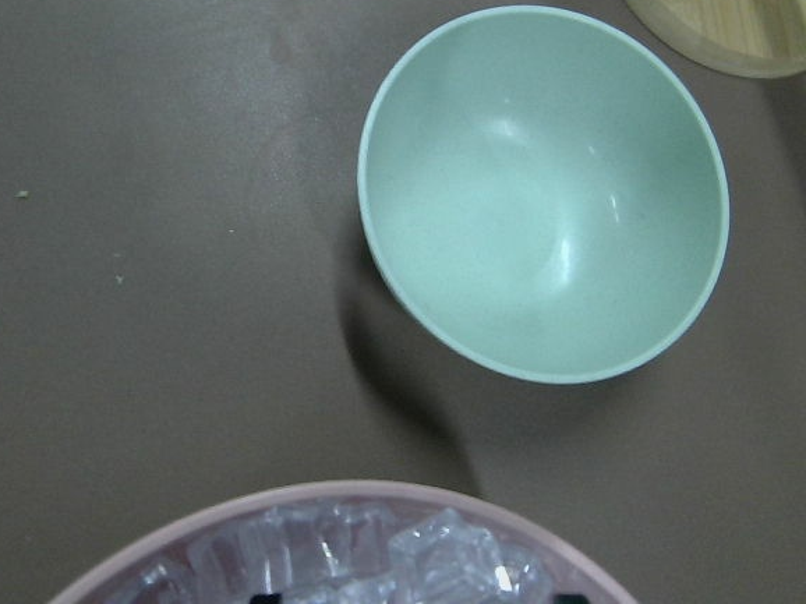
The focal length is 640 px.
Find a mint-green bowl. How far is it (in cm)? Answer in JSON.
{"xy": [541, 177], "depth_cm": 27.9}
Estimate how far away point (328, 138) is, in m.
0.28
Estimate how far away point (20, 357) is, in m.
0.24
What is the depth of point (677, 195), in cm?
24.7
